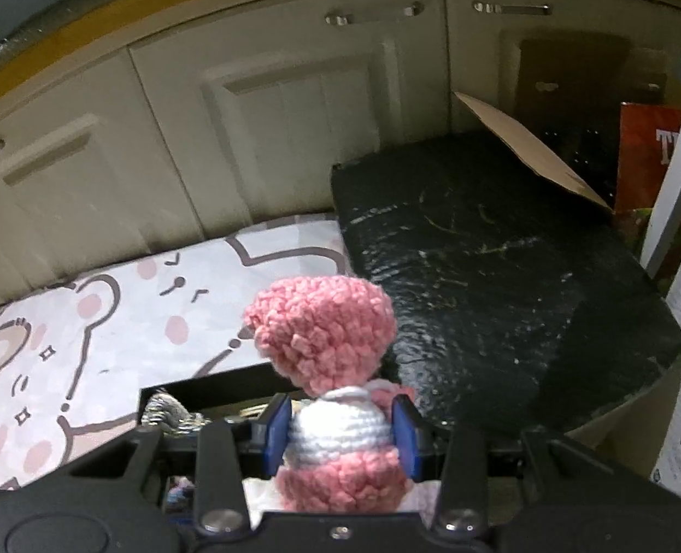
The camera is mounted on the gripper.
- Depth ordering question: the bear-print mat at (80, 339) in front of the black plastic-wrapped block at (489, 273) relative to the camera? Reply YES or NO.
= NO
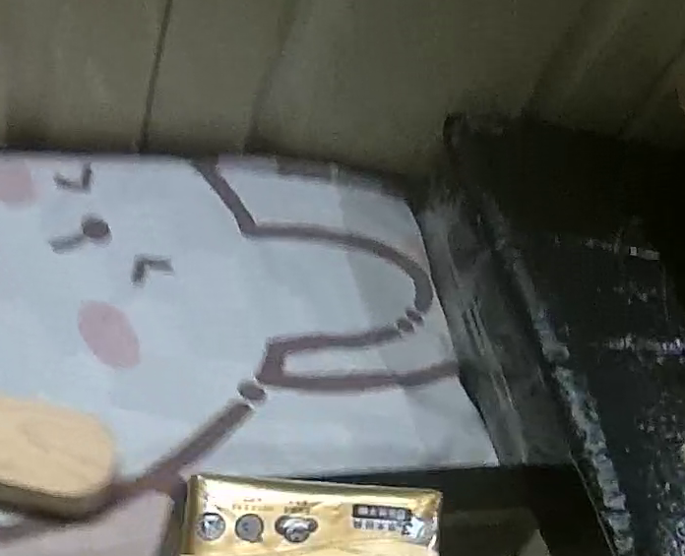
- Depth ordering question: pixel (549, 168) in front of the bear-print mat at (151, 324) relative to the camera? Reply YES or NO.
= NO
